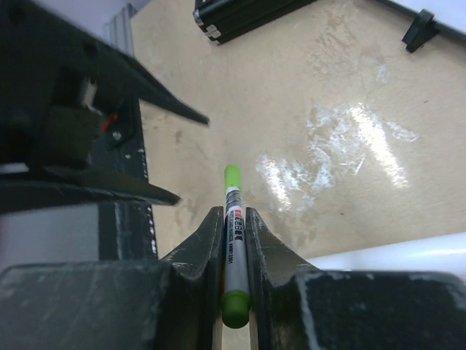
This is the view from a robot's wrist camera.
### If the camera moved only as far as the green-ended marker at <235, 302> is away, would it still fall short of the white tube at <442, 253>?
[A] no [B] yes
[B]

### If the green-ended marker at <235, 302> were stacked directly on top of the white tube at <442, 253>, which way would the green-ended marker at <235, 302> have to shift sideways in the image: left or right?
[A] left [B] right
[B]

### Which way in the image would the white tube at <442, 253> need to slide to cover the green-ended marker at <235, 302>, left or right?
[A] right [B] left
[B]

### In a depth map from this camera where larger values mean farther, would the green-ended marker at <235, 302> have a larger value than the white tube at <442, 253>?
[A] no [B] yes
[A]

